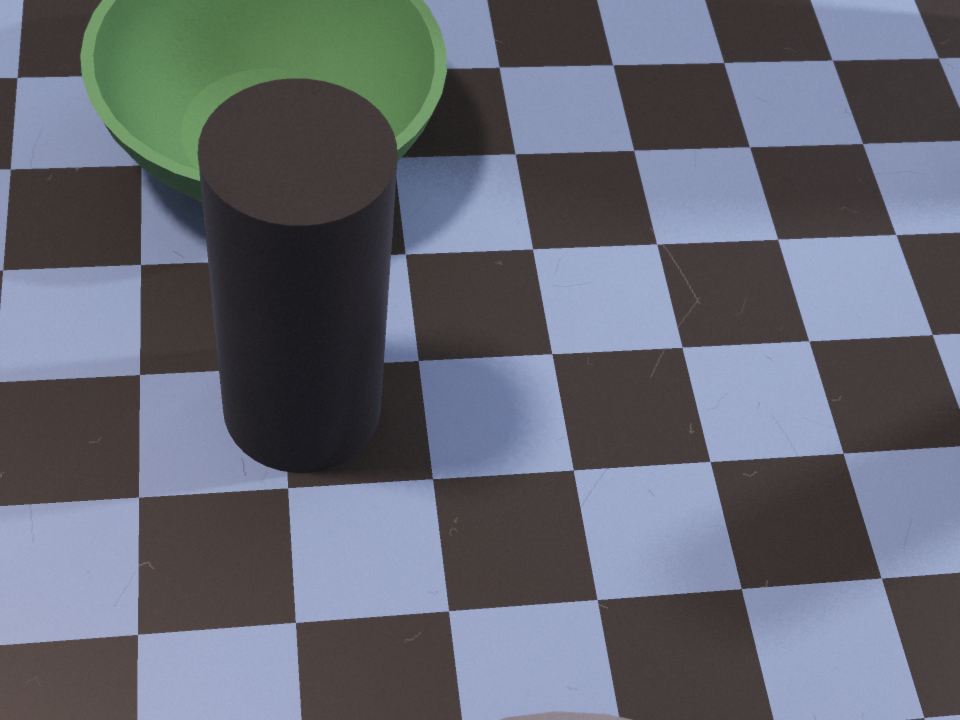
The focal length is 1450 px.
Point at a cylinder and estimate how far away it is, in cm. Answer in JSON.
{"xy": [299, 267], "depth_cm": 26.6}
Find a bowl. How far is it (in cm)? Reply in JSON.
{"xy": [244, 45], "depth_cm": 39.1}
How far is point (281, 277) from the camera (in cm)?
26.8
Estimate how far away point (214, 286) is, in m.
0.287
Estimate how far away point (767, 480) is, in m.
0.337
